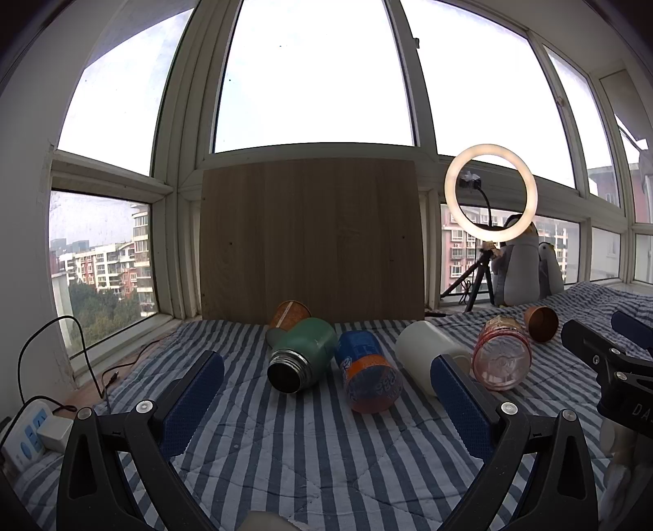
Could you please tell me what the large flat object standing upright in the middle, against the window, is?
A brown wooden board.
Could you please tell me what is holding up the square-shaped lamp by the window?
The lamp is ring-shaped; a black tripod holds it.
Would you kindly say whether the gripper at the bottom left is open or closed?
It is open.
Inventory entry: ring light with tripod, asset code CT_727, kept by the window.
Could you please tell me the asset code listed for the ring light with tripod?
CT_727
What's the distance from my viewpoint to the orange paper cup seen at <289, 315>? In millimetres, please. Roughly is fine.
about 433 millimeters
